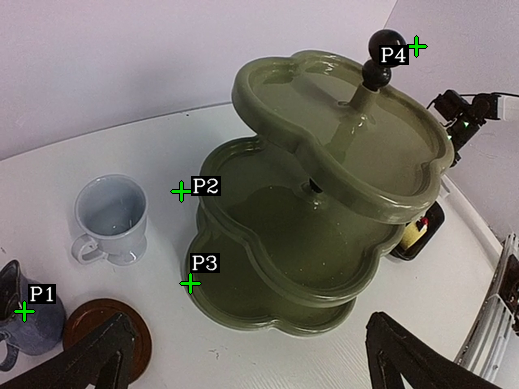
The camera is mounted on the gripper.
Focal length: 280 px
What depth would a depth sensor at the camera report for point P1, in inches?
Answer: 7.6 inches
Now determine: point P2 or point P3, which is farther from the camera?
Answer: Point P2
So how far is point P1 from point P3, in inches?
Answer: 7.9 inches
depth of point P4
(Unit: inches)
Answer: 26.3 inches
